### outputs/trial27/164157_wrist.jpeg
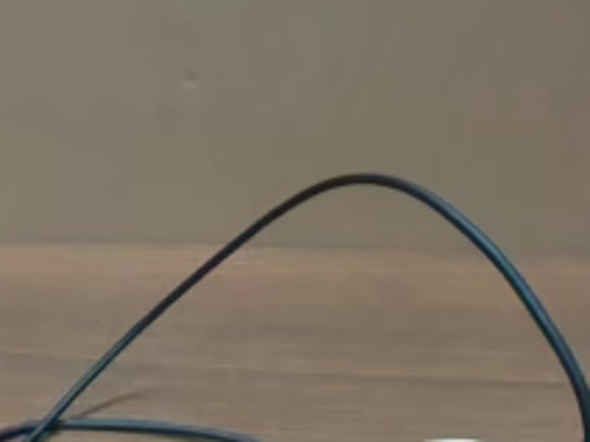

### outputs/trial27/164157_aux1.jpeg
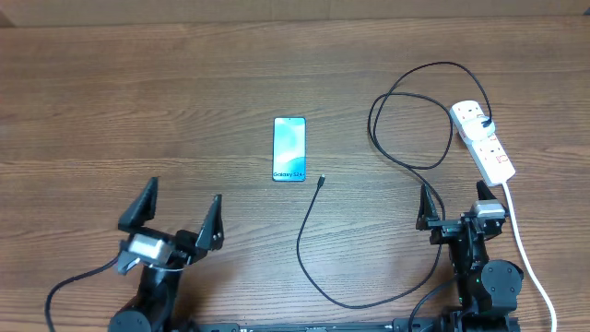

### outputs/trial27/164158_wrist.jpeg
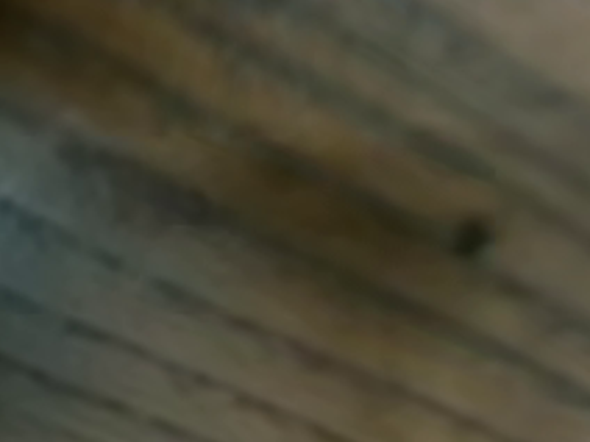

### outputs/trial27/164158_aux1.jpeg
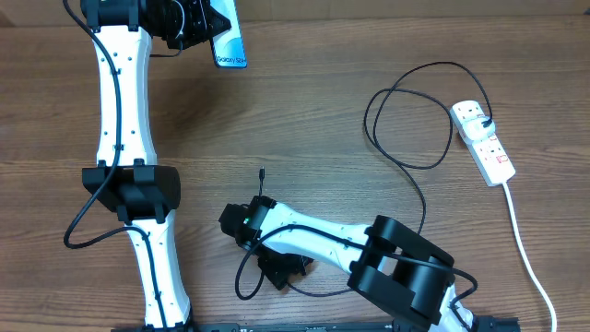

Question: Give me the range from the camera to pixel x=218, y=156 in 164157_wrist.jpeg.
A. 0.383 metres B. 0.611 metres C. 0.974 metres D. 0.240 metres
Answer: B

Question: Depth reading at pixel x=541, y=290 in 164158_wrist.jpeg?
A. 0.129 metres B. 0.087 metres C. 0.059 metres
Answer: B

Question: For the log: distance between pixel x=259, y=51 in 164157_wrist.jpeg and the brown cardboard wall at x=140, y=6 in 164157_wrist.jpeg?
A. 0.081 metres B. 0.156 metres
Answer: A

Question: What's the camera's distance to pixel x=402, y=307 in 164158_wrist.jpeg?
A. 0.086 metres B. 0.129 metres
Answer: A

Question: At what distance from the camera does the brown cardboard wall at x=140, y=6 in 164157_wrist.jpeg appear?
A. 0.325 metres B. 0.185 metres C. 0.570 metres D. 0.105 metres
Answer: C

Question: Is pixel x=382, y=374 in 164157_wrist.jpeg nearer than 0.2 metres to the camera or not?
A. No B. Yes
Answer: A

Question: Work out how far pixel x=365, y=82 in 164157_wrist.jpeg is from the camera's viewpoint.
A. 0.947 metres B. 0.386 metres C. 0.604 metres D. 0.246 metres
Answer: C

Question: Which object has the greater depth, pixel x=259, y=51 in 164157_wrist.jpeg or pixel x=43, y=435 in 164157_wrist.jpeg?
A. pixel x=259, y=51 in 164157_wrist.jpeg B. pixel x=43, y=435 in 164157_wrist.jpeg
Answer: A

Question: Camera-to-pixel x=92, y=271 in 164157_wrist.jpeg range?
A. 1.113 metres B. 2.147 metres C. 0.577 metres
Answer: C

